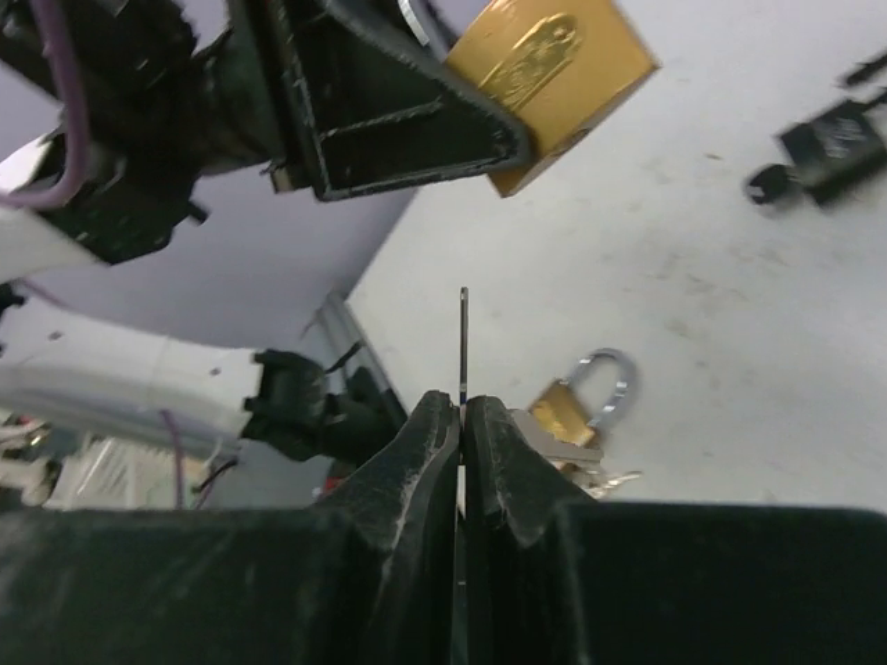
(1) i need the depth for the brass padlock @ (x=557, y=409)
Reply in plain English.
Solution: The distance between the lens and the brass padlock @ (x=557, y=409) is 17.9 inches.
